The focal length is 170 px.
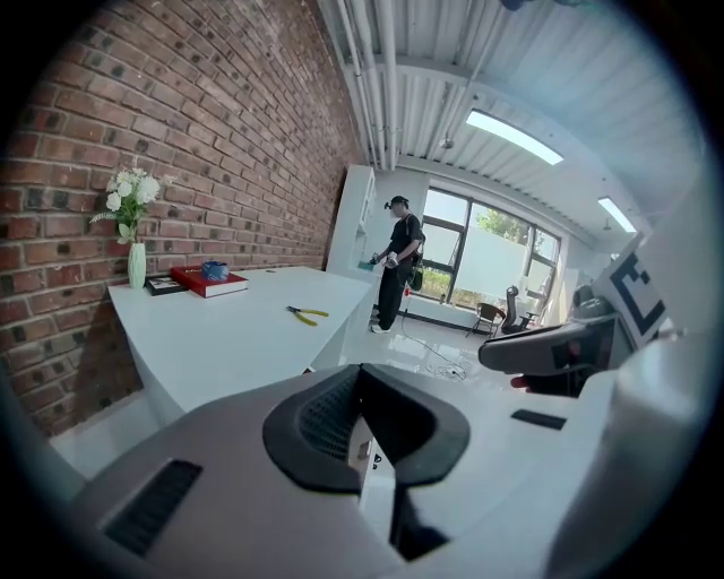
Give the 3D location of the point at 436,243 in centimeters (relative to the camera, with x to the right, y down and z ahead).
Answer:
(141.9, -79.2, 296.3)

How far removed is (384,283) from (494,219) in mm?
2774

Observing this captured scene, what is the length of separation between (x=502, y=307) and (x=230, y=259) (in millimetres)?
4190

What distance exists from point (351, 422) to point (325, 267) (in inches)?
74.84

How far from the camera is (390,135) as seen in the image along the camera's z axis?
5.348 ft

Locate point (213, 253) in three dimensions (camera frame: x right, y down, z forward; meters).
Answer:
(-0.603, -0.134, 0.570)

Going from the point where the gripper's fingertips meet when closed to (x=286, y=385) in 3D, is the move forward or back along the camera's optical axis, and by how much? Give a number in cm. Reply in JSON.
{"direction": "back", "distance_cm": 3.2}

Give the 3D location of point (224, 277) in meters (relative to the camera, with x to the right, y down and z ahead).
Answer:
(-0.425, -0.027, 0.454)

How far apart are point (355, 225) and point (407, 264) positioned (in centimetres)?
71.2

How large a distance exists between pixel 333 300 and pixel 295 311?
217 millimetres

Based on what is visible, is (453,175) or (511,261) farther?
(511,261)

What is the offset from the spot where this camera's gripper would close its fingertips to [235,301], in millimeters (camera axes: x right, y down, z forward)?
(-351, -11, 301)

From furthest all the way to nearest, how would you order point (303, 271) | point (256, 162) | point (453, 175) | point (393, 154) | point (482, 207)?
point (482, 207)
point (453, 175)
point (393, 154)
point (303, 271)
point (256, 162)

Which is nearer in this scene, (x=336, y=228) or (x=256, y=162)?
(x=256, y=162)

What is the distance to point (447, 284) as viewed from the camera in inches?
119.29

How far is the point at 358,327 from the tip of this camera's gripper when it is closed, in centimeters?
179.0

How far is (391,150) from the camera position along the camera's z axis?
195.5 cm

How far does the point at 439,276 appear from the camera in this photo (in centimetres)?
303.3

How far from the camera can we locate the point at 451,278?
117.92 inches

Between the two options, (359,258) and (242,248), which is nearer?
(242,248)

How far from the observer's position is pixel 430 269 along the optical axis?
304.2 cm

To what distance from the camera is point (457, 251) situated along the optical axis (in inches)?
114.66

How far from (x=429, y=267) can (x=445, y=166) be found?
5.967 feet

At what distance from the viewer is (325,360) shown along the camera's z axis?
1.010 m

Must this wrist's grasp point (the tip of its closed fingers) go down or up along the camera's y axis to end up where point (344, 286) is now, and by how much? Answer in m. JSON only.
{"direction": "up", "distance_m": 0.051}

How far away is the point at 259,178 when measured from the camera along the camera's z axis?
67.9 centimetres

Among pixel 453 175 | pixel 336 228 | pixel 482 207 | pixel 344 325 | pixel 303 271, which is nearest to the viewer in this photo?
pixel 344 325
